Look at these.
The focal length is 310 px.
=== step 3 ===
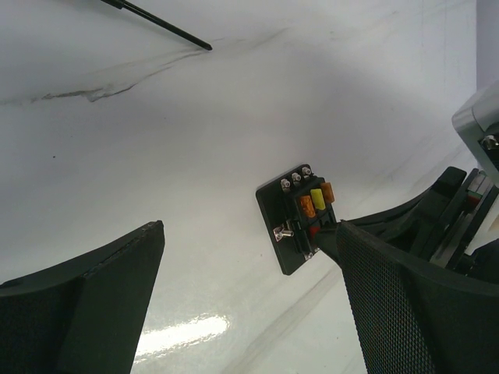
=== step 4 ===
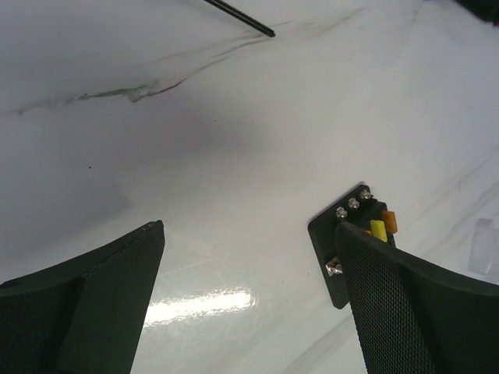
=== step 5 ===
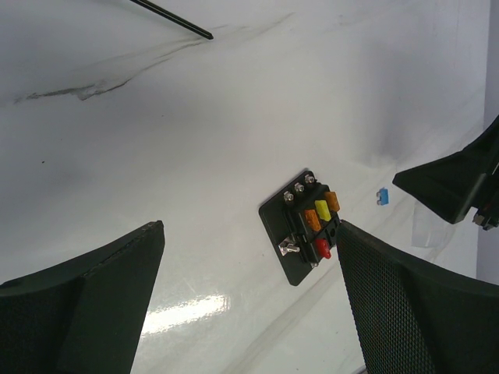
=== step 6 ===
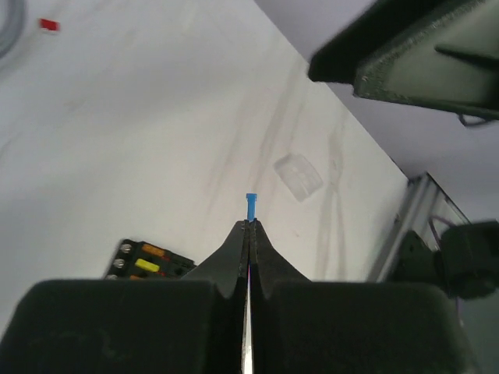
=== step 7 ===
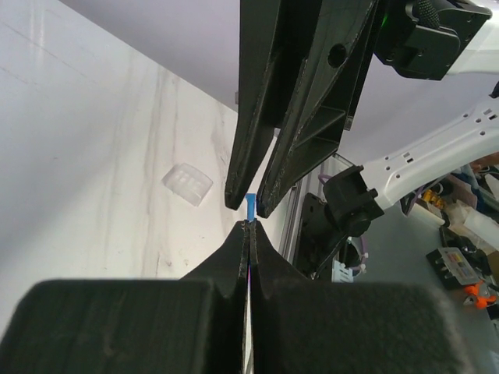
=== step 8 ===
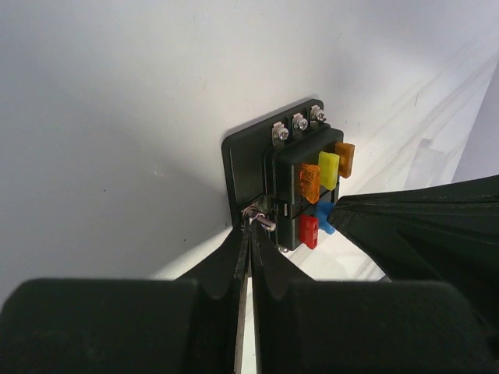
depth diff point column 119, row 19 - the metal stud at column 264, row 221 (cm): -6.0
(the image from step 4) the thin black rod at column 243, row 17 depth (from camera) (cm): 18.0
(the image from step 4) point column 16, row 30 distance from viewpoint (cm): 13.0
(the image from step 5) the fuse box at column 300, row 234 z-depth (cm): 26.2
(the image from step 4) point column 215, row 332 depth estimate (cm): 19.8
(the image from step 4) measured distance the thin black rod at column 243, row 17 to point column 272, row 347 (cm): 22.5
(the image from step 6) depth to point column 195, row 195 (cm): 35.8
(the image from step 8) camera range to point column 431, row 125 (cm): 34.5
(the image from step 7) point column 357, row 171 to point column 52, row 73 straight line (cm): 51.3
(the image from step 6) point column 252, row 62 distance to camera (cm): 54.0
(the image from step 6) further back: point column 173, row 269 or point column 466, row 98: point column 173, row 269
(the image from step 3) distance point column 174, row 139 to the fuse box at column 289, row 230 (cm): 12.8
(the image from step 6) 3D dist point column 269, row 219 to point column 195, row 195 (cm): 10.2
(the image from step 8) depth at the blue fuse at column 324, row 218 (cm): 16.3
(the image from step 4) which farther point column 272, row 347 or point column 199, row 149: point column 272, row 347
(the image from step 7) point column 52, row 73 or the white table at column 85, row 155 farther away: point column 52, row 73
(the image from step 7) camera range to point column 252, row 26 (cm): 14.2
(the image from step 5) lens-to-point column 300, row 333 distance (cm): 29.0
